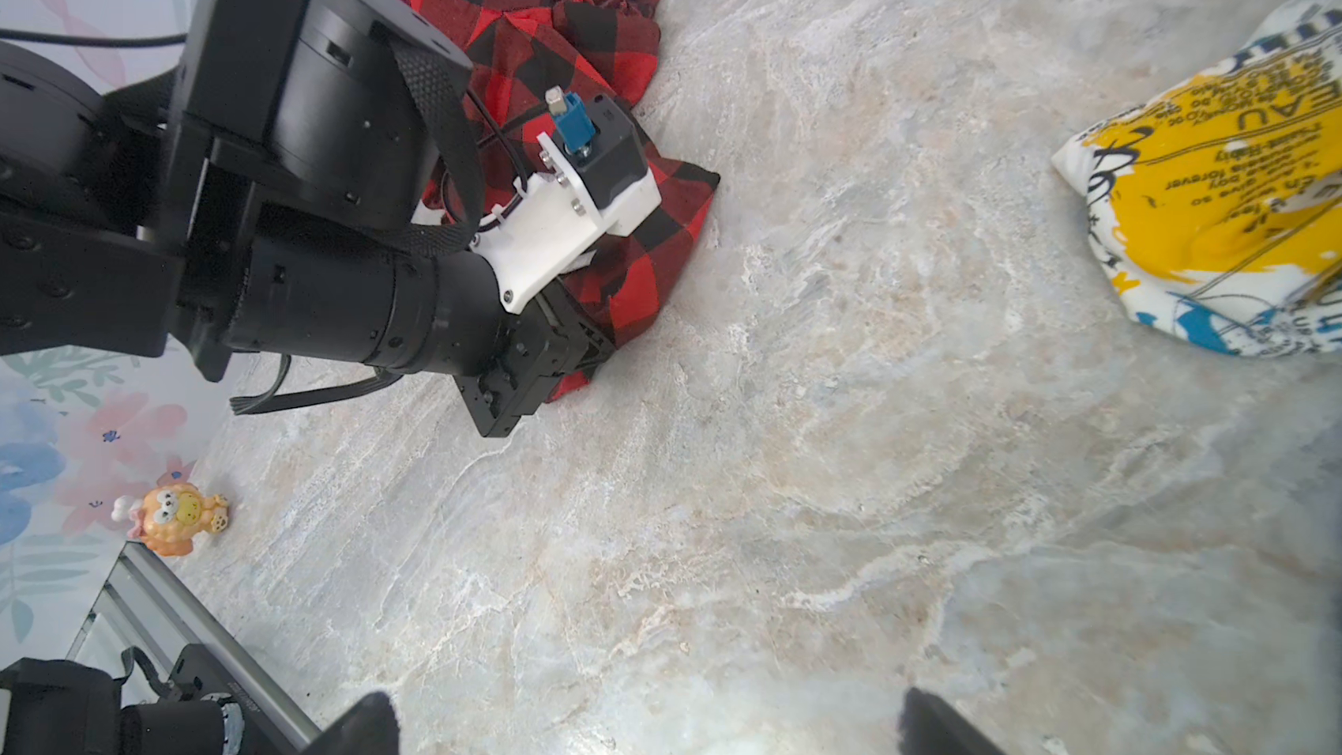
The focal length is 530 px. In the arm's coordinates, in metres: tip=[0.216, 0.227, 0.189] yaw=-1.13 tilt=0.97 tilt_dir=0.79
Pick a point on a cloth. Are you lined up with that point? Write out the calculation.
Cloth: at (1267, 194)
Where the gripper would land if lowered vertically: (825, 689)
Offset right in the picture ≈ 0.186 m
Offset up in the picture ≈ 0.155 m
Picture right, in the arm's axes = (cos(yaw), sin(yaw)) = (cos(-1.13), sin(-1.13)) = (0.427, -0.904)
Picture up, in the arm's axes = (-sin(yaw), cos(yaw)) = (0.904, 0.427)
Move = offset right * picture right + offset up * picture up = 0.186 * (0.427, -0.904) + 0.155 * (0.904, 0.427) = (0.220, -0.102) m
New position = tip + move = (0.216, 0.227) + (0.220, -0.102) = (0.436, 0.125) m
Length of the move = sqrt(0.220^2 + (-0.102)^2) = 0.242 m
Lined up (within 0.02 m)? 0.242 >= 0.02, so no
